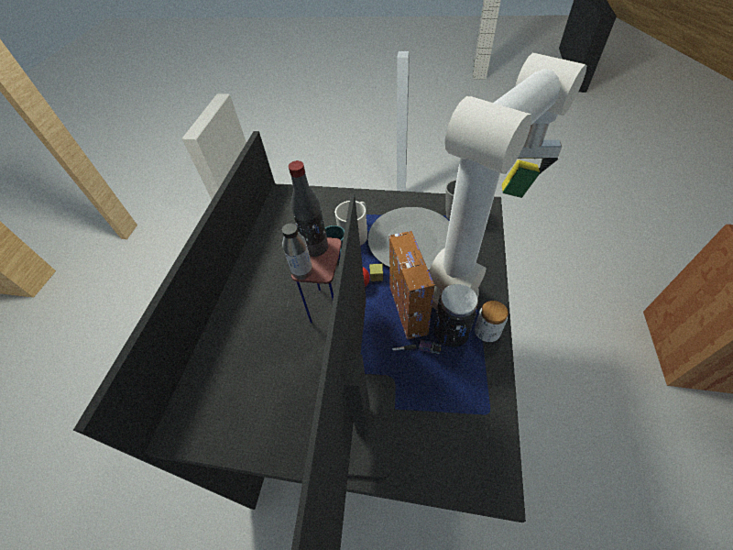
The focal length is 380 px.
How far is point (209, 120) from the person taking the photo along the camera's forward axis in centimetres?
211.3

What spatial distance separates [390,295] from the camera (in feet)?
3.47

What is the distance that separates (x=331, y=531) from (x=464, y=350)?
522 millimetres

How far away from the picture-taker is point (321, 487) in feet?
1.54

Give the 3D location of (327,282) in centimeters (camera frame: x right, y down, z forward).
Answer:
(-8.6, 1.7, 84.5)

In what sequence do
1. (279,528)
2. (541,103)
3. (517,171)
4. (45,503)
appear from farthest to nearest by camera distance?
(45,503) > (279,528) > (517,171) > (541,103)

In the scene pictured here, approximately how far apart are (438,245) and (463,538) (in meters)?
1.10

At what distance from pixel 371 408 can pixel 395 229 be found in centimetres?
56.8

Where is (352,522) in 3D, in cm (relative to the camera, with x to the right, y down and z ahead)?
(-5.4, 94.2, 146.0)

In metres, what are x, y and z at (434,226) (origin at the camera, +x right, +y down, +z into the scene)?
(0.214, -0.151, 1.199)

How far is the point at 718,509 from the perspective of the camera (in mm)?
1416

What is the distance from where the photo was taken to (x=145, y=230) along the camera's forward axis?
2.53 m

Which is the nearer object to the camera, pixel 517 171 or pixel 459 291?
pixel 459 291

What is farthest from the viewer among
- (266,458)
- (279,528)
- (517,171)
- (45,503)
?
(45,503)

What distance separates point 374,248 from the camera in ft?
3.75

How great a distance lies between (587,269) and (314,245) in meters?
1.84

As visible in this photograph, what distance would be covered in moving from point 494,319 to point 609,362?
1.27 meters

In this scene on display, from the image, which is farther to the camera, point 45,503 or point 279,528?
point 45,503

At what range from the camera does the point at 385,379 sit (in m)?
0.90

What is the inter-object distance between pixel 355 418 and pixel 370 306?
0.35m

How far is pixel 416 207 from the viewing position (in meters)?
1.24

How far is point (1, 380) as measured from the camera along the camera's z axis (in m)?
1.92
